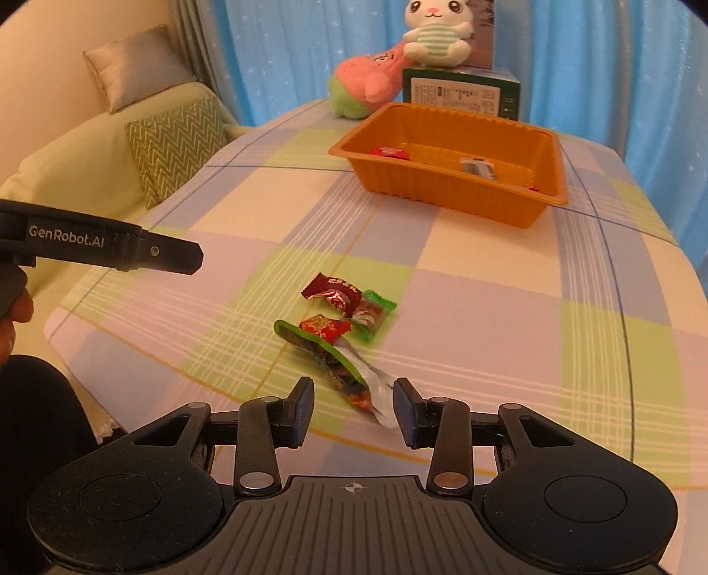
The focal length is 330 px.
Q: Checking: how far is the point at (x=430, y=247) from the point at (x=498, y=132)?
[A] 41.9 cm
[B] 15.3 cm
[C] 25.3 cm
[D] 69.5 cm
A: C
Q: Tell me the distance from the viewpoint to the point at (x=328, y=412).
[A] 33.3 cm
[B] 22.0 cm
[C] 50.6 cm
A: B
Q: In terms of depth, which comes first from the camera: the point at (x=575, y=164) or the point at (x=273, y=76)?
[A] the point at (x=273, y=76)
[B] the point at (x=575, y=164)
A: B
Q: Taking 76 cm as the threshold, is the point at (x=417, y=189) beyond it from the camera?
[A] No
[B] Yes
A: A
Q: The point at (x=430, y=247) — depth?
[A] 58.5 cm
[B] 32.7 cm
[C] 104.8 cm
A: B
